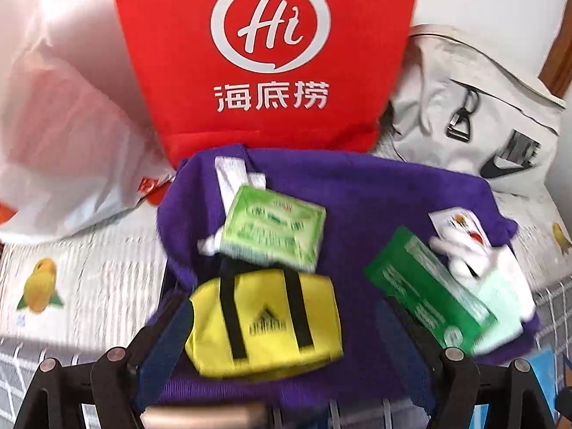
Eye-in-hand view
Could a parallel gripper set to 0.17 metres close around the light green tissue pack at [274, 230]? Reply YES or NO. YES.
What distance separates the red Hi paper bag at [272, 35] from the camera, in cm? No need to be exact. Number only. 16
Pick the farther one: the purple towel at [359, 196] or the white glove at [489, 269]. purple towel
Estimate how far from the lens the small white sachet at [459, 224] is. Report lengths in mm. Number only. 246
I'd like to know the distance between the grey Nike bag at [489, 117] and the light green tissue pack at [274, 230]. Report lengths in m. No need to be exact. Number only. 0.27
